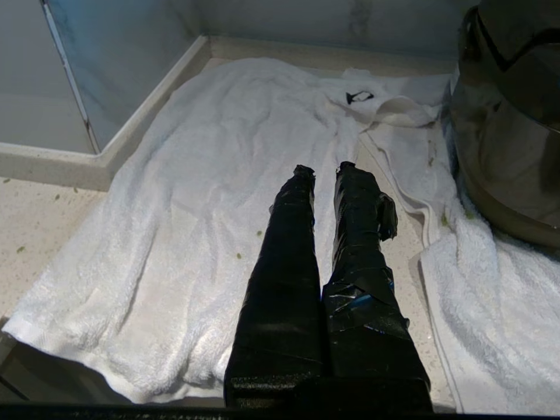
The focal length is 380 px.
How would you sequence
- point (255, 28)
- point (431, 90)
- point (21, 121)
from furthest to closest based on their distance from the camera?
point (255, 28)
point (431, 90)
point (21, 121)

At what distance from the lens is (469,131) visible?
0.419 metres

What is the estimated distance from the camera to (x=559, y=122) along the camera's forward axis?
312mm

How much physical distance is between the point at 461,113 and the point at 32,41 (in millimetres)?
454

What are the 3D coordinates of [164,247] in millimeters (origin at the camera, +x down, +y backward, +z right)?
(41, -408, -125)

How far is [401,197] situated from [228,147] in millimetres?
244

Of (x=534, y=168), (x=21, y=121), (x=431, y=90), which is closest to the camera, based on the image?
(x=534, y=168)

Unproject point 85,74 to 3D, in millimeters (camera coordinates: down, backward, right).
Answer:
(-145, -407, -209)

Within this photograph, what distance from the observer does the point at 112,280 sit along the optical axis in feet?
1.235

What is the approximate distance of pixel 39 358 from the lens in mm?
356

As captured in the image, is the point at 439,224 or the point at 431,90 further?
the point at 431,90

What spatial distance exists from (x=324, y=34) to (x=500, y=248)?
515 mm

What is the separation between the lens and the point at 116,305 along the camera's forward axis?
357 mm

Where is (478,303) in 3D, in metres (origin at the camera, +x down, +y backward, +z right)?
(0.087, -0.358, 0.183)

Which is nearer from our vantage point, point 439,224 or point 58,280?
point 58,280

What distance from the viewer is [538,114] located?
1.060 ft

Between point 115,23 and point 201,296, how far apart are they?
338mm

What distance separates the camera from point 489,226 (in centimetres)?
41.7

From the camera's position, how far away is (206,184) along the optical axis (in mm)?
485

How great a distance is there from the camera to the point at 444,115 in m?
0.588

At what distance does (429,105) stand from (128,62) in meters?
0.444

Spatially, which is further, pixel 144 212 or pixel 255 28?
pixel 255 28

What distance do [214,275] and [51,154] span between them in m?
0.258
